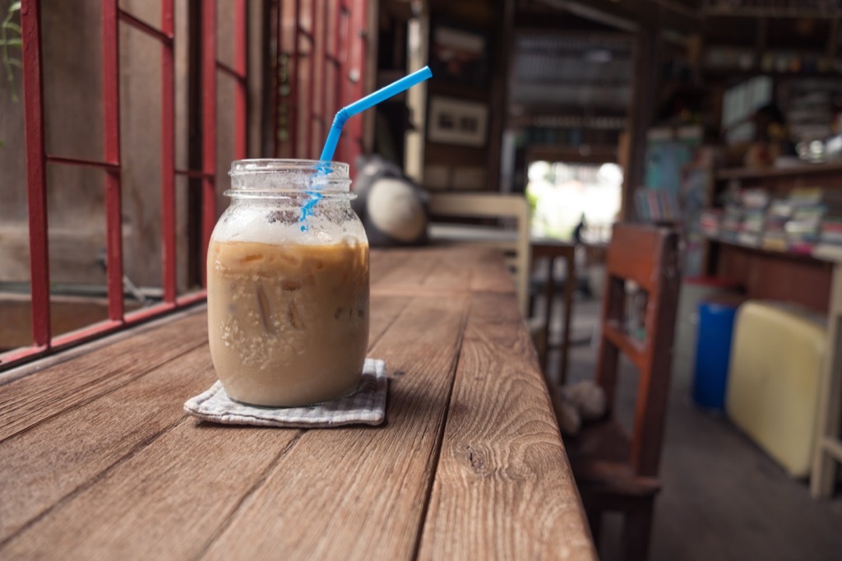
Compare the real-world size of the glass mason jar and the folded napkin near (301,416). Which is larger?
The glass mason jar comes out bigger.
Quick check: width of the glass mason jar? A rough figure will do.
8 centimeters or so.
